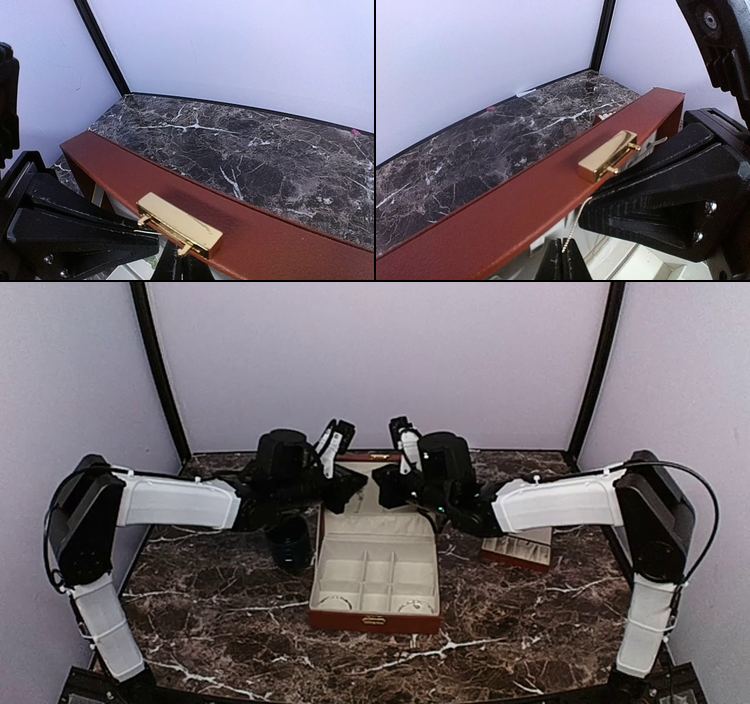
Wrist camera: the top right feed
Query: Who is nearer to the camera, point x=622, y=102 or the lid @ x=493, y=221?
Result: The lid @ x=493, y=221.
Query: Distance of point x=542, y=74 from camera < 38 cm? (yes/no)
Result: No.
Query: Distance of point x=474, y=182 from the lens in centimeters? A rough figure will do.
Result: Around 31 cm.
